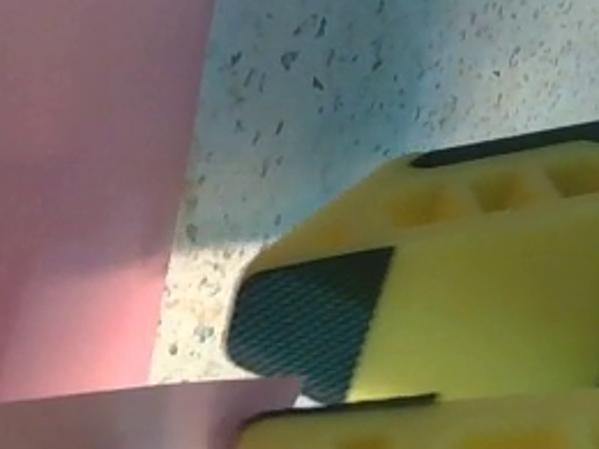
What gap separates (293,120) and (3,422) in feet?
0.275

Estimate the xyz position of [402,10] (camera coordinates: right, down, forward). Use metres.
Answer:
(0.019, -0.041, 0.176)

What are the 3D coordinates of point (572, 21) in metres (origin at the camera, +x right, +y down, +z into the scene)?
(0.076, -0.058, 0.268)

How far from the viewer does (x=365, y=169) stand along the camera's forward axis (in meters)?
0.186

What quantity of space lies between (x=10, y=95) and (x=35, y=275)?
0.084ft

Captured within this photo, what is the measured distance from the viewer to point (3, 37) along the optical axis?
0.096 meters

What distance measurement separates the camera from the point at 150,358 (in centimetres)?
14.3

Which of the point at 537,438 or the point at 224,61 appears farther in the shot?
the point at 224,61

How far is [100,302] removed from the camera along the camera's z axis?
12.7cm

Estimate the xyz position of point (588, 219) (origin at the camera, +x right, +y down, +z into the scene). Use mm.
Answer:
(37, -1, 124)

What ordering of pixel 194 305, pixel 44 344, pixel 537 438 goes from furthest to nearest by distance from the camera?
pixel 194 305, pixel 44 344, pixel 537 438

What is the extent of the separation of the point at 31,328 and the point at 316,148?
0.068 m

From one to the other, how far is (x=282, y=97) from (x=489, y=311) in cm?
4.8

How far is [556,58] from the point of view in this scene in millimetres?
266

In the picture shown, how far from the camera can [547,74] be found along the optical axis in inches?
10.42

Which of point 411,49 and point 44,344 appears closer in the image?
point 44,344

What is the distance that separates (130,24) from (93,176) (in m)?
0.021

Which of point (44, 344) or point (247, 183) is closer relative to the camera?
point (44, 344)

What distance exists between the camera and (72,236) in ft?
0.384

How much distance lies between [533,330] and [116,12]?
0.237 ft

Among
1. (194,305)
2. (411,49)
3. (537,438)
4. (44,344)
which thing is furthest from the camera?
(411,49)

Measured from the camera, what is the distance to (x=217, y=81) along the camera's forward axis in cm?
13.3

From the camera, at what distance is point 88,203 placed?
0.118 meters
